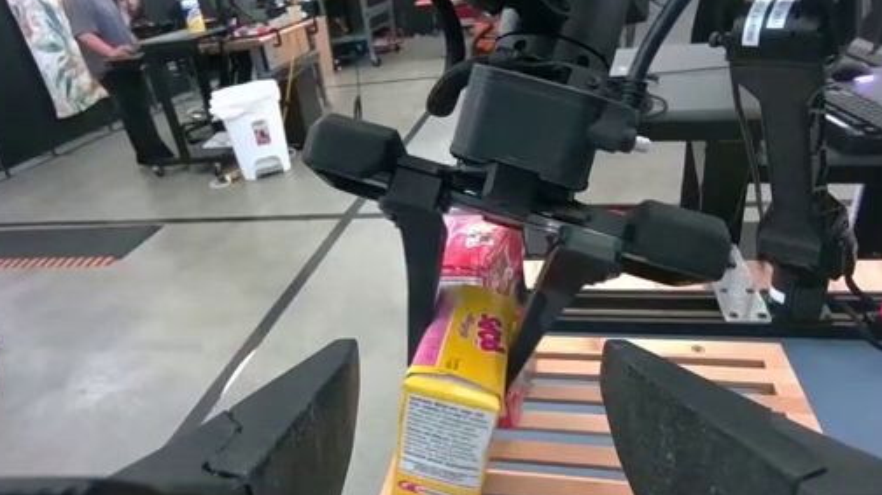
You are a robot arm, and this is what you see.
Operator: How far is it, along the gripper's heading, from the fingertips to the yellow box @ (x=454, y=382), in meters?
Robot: 0.101 m
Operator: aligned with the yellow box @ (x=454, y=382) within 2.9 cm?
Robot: no
